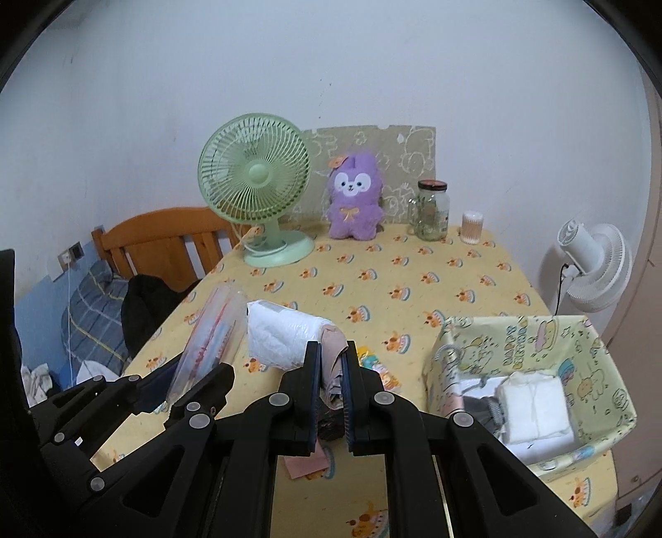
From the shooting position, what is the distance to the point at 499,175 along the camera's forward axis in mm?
558

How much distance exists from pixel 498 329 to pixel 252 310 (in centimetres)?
22.2

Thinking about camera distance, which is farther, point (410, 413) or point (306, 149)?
point (306, 149)

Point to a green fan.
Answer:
(256,190)

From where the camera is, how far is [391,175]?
631 millimetres

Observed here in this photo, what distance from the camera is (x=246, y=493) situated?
0.134ft

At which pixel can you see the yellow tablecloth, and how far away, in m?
(413, 280), 0.455 m

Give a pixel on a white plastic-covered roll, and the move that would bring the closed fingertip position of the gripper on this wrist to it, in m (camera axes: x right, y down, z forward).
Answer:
[285, 335], offset (-0.025, -0.009, 0.008)

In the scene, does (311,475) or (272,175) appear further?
(272,175)

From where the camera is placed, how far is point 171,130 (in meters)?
0.618

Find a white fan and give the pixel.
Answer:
(595, 265)

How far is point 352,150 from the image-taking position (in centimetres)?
61.1

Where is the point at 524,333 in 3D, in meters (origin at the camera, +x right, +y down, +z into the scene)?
(0.202, 0.050, 0.204)

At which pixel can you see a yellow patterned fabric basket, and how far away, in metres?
[476,343], 0.221 metres

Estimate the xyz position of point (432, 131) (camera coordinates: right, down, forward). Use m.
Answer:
(0.270, -0.403, 0.542)

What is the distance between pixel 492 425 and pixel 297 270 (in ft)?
1.464

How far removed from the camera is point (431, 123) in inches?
20.87

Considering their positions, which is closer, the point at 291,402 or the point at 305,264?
the point at 291,402

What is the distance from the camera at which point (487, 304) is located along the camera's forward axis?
14.57 inches

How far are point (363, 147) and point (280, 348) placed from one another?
0.622 meters

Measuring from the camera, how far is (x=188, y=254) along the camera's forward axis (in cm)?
87.3

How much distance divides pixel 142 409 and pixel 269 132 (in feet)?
1.461

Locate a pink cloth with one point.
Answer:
(332, 351)
